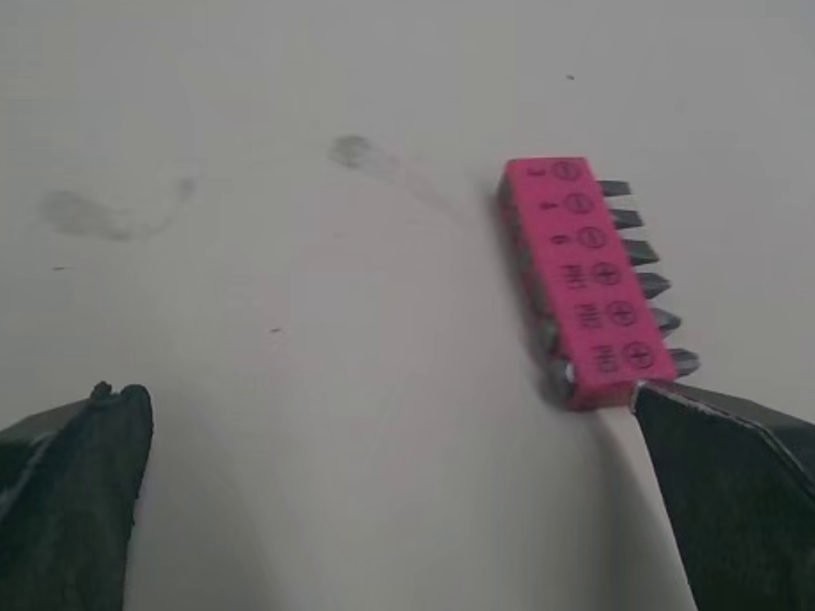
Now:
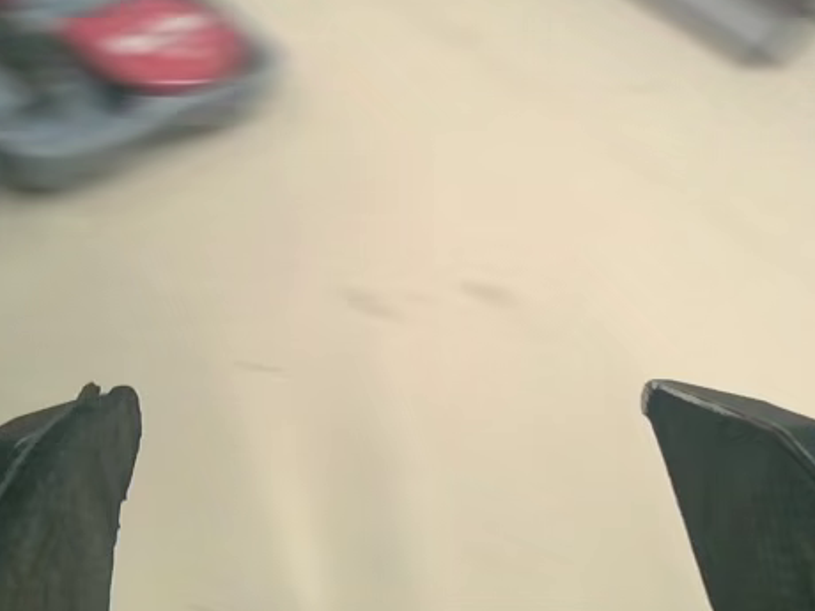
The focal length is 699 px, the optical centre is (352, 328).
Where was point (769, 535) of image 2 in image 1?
on the gripper
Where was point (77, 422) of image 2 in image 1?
on the gripper
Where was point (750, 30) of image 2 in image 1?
out of view
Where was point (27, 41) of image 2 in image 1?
out of view
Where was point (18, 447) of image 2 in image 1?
on the gripper
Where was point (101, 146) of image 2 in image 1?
out of view
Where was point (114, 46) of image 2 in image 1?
out of view
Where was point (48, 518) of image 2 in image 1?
on the gripper
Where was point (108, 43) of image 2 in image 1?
out of view
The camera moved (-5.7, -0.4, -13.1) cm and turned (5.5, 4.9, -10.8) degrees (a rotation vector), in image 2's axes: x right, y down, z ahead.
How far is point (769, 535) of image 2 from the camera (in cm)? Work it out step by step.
Match in image 1: it moves with the camera, so can't triangulate
Estimated depth ≈ 7.2 cm
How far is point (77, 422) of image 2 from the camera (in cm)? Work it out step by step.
Match in image 1: it moves with the camera, so can't triangulate
Estimated depth ≈ 7.9 cm
